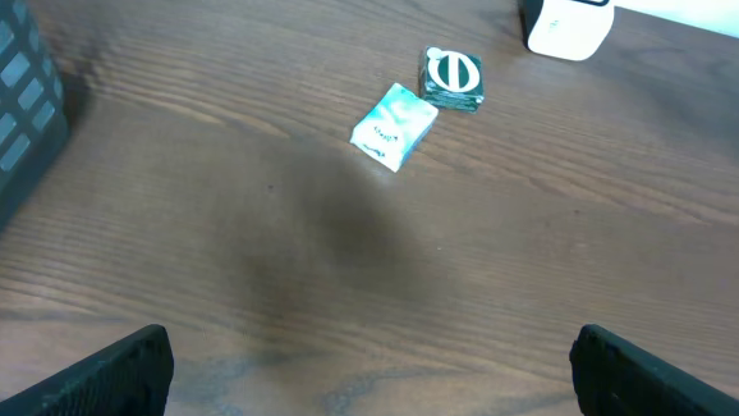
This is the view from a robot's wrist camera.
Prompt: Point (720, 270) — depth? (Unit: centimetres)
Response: 41.3

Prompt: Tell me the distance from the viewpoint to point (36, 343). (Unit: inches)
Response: 10.8

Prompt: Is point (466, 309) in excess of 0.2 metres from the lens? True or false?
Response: True

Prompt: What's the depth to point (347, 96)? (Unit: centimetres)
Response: 41.9

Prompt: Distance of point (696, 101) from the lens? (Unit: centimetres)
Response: 52.7

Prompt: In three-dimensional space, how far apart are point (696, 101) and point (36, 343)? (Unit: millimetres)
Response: 727

